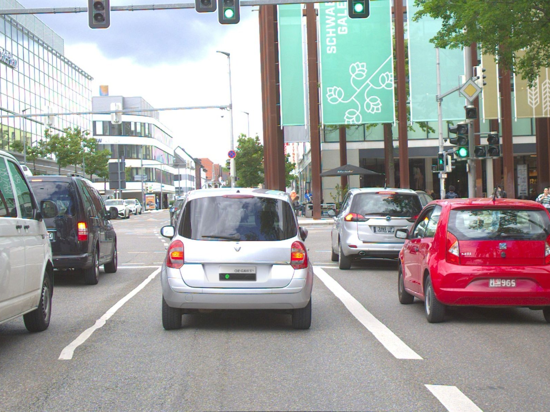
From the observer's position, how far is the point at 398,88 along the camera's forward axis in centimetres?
5813

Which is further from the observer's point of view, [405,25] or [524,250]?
[405,25]

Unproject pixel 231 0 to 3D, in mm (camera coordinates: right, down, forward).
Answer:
(-1023, -4811, 27660)

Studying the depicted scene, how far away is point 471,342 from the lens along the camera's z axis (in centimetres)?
1220

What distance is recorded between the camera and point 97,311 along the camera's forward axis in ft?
49.9

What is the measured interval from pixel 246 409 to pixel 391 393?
1287 millimetres

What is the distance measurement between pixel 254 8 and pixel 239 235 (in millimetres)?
16460

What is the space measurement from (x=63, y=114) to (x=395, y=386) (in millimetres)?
50636

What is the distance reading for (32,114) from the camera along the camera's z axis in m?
58.0

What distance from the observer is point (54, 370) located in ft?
33.1

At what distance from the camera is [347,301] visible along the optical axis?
54.4 ft

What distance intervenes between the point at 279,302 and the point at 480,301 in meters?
2.42

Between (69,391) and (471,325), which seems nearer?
(69,391)

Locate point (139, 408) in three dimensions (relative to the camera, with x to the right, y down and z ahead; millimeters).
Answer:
(-968, 1439, 8424)

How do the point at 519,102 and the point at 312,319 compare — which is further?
the point at 519,102

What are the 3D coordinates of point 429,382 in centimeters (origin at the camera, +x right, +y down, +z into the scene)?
(124, 141, 946)

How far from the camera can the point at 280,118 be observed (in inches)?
2274

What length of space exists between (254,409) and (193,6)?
818 inches

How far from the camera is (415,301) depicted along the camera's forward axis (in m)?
15.9

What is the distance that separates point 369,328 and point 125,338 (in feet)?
9.18

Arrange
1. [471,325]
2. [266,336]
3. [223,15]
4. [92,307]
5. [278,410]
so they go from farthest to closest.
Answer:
[223,15], [92,307], [471,325], [266,336], [278,410]

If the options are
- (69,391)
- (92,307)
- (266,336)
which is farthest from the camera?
(92,307)

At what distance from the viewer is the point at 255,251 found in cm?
1230
